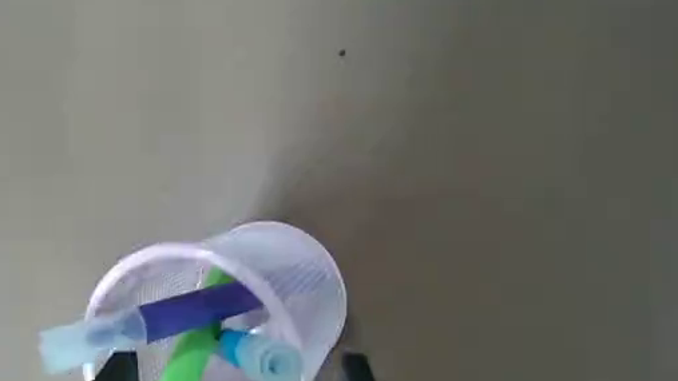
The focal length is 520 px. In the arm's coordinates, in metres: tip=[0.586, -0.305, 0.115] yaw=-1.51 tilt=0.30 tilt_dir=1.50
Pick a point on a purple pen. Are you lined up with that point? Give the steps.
Purple pen: pixel (189, 310)
Where the gripper would land: (258, 354)
Error right in the picture ≈ -0.039 m
Error up in the picture ≈ 0.003 m
Picture right, in the arm's axes = (cos(yaw), sin(yaw)) = (cos(-1.51), sin(-1.51)) = (0.061, -0.998)
Picture up, in the arm's axes = (-sin(yaw), cos(yaw)) = (0.998, 0.061)
Move = error right × picture right + error up × picture up = -0.039 × (0.061, -0.998) + 0.003 × (0.998, 0.061) = (0.001, 0.039) m
Goal = tip + move = (0.586, -0.305) + (0.001, 0.039) = (0.587, -0.266) m
Length of the move = √(0.001² + 0.039²) = 0.039 m
Lined up (within 0.02 m)? 0.039 ≥ 0.02, so no
